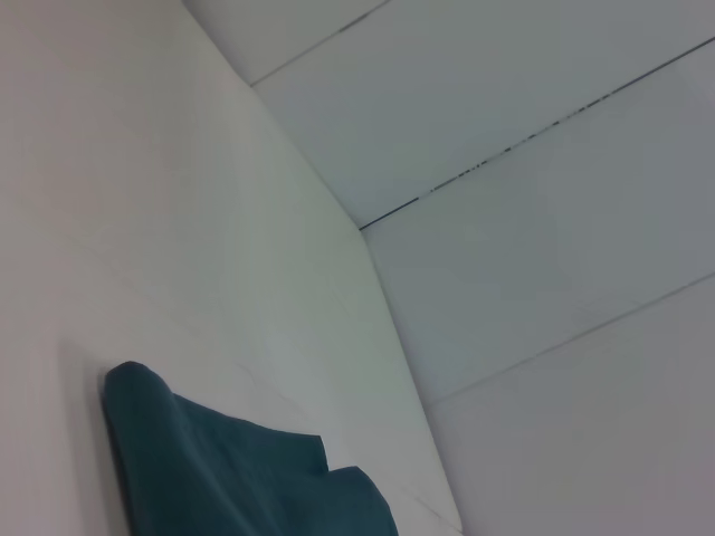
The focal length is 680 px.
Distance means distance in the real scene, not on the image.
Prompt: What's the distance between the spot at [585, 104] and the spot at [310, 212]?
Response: They're about 550 mm apart.

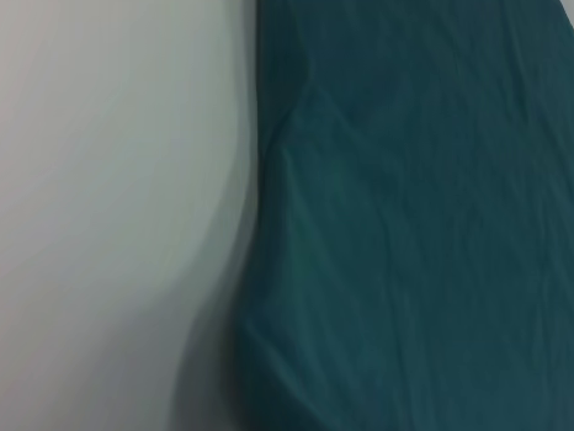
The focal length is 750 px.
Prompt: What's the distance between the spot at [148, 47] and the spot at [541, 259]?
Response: They're about 318 mm apart.

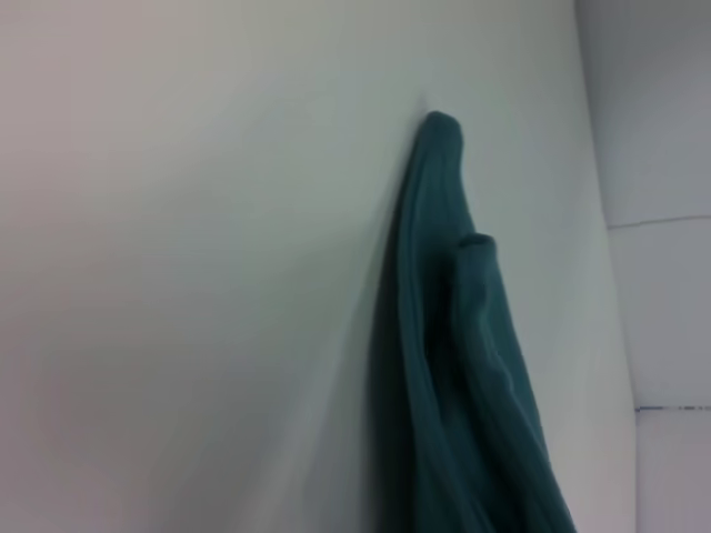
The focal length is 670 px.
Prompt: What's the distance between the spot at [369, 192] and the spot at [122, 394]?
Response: They're about 126 mm apart.

